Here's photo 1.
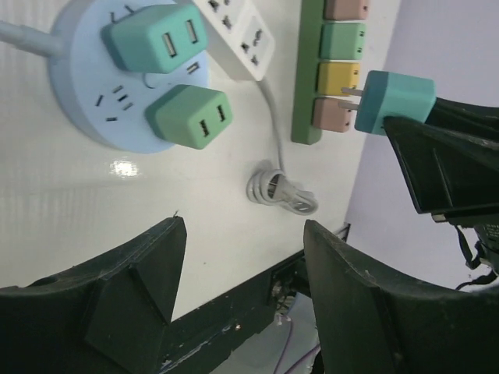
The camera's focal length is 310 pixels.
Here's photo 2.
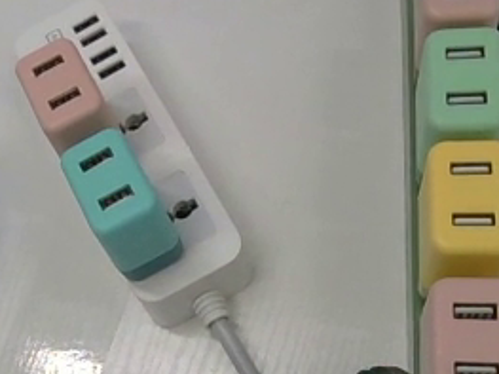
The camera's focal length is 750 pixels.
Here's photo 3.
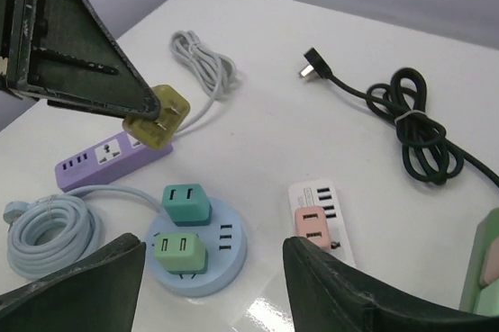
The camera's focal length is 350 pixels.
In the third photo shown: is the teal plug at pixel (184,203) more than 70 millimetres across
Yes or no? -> no
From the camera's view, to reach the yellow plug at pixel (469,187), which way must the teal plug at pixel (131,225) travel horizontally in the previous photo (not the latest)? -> right
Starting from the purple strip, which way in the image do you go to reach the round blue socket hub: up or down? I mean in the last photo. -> down
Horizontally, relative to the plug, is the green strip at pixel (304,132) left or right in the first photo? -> right
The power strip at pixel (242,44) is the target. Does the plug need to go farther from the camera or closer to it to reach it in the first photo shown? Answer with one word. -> farther
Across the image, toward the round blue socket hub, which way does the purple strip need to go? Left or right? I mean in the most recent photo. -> right
